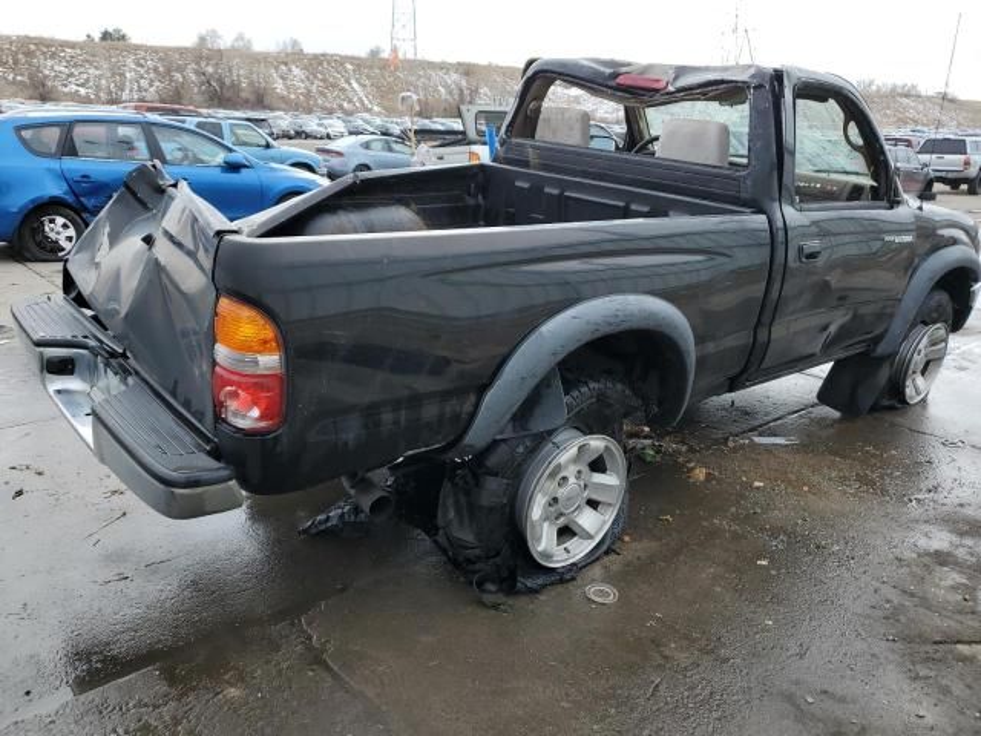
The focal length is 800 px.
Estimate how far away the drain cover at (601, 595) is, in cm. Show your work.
Opposite edges: (584, 590), (618, 597)
True size ≈ 13.7 cm
Size in pixels = √((618 - 584)² + (597 - 590)²) = 35 px
Distance from the camera = focal length × true size / size in pixels = 800 × 13.7 / 35 = 313.1 cm
